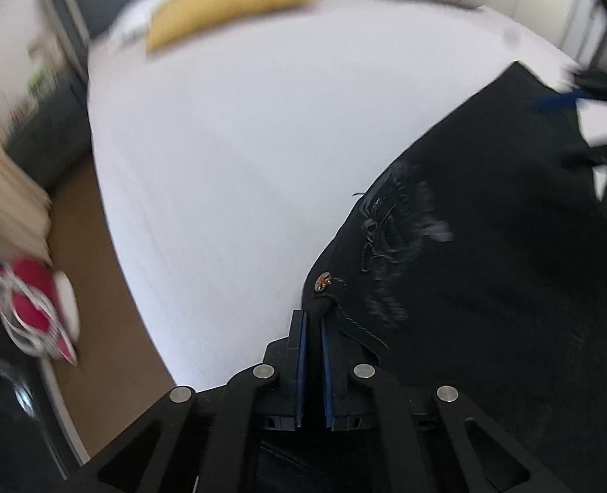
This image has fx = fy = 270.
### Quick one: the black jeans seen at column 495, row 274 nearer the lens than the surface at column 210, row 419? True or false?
False

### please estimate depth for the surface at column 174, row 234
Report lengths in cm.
~18.8cm

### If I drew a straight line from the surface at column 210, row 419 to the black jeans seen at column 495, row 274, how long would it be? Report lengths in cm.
~17.8cm

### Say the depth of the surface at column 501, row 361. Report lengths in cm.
~12.0cm

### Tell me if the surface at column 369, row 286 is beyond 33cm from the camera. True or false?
False

